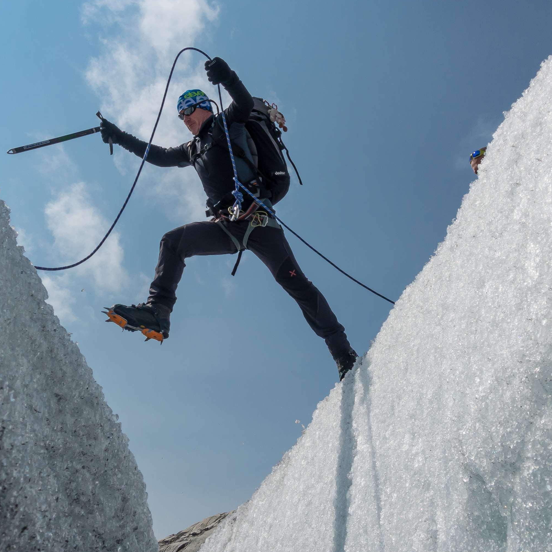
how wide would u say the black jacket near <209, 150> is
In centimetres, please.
58.7 centimetres
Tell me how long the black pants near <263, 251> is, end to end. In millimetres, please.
983 millimetres
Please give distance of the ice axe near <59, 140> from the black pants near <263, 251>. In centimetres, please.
165.1 centimetres
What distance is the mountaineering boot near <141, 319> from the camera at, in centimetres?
277.3 centimetres
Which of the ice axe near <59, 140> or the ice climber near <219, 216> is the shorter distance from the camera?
the ice climber
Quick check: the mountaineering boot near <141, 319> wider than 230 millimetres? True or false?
false
